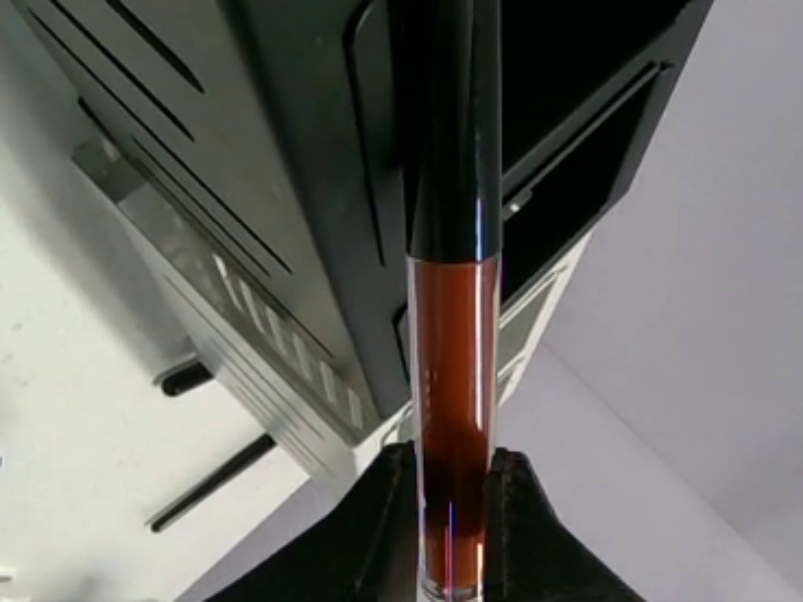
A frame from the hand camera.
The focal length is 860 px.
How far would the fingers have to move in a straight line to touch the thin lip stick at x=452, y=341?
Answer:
approximately 3.1cm
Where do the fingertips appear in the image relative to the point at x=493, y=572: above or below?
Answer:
above
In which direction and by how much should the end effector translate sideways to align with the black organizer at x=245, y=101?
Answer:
2.2cm to the left
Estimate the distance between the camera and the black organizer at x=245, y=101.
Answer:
approximately 9.5cm
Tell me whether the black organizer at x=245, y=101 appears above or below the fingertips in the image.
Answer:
above
